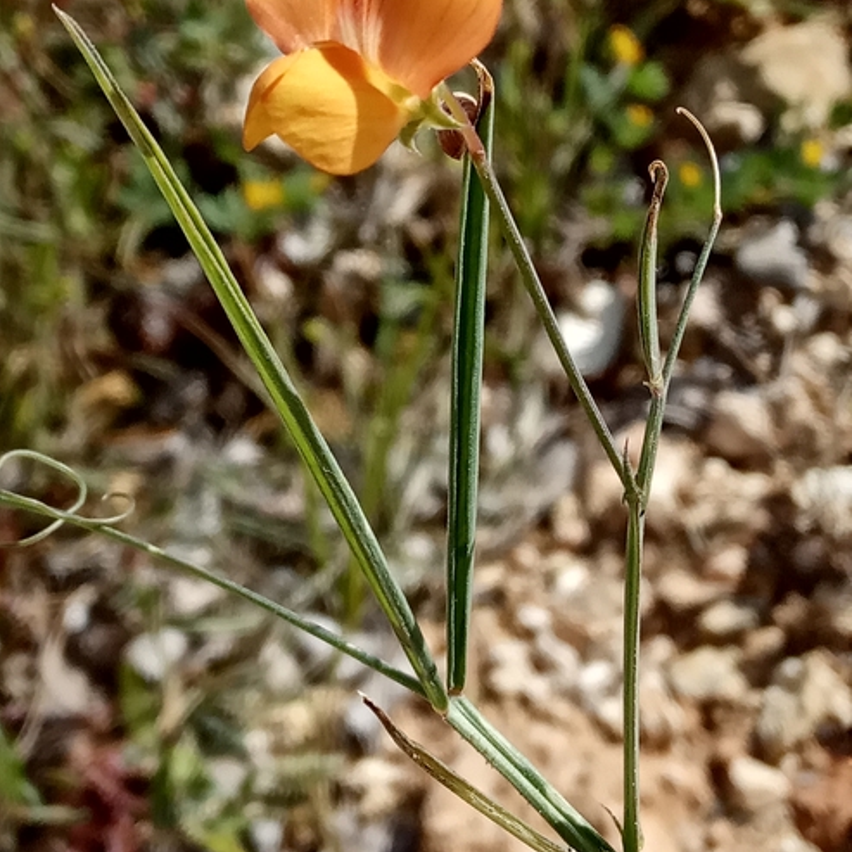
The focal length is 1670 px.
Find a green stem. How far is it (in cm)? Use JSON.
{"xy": [631, 695], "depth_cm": 8.4}
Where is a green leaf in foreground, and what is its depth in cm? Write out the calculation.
Location: (275, 377)
Endpoints: (57, 11), (446, 702)
Span in the image = √((446 − 57)² + (702 − 11)²) = 793 px
Physical span ≈ 4.1 cm
Depth = focal length × physical span / span in the image = 1670 × 4.1 / 793 = 8.6 cm
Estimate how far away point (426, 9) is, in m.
0.091
